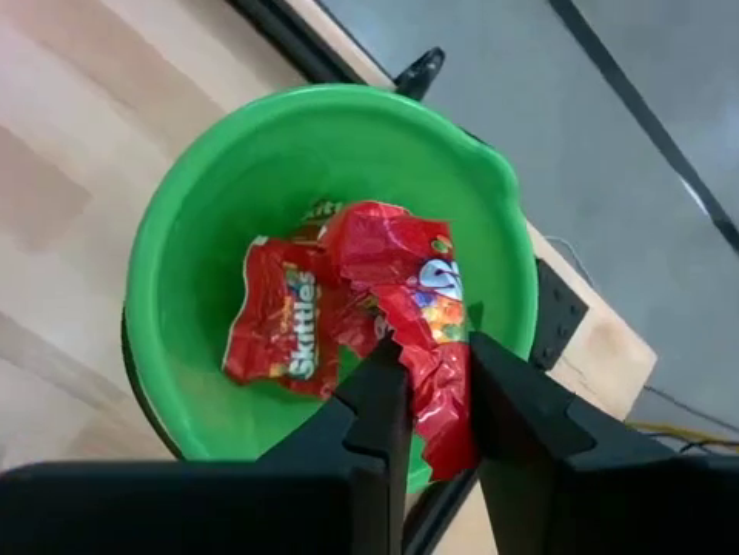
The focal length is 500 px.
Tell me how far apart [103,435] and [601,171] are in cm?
150.8

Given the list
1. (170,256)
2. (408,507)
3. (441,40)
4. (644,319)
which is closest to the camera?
(170,256)

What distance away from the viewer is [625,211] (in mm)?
1503

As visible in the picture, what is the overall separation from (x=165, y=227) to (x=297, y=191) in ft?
0.38

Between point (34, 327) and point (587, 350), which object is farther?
point (587, 350)

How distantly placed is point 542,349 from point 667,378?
4.937 feet

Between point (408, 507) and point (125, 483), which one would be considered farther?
point (408, 507)

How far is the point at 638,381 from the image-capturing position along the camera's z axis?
425 millimetres

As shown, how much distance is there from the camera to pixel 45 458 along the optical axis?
0.922ft

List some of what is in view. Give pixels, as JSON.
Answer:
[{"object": "green bucket", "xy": [190, 230]}]

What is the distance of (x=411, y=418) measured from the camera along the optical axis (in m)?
0.09

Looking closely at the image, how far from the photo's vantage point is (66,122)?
0.928 feet

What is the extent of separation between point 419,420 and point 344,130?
0.526ft

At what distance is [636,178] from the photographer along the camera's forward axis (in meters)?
1.52

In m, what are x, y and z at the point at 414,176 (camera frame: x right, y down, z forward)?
(0.023, -0.050, 0.248)

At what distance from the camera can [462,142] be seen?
213 mm

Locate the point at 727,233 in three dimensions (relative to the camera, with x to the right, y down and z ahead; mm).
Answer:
(1250, -153, 1659)

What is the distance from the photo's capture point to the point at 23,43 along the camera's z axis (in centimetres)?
27.6
